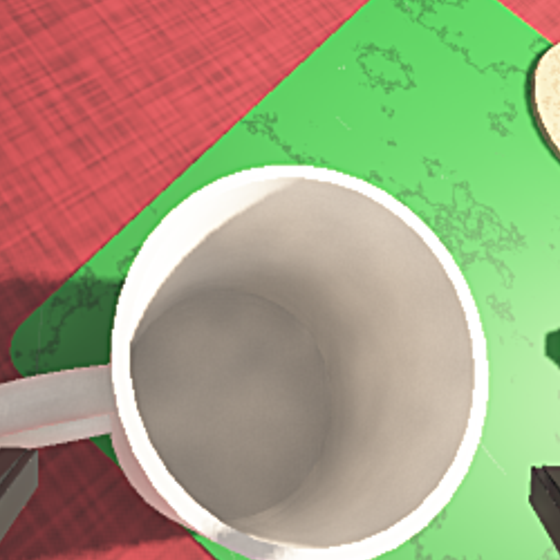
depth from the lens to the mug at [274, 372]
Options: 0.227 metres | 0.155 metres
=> 0.227 metres
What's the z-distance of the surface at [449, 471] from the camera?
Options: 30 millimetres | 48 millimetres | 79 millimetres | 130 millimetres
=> 130 millimetres
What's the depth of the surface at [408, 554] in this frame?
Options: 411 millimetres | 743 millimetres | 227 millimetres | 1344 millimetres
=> 227 millimetres
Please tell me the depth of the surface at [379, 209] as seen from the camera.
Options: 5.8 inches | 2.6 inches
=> 5.8 inches
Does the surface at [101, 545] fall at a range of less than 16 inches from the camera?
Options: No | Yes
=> Yes
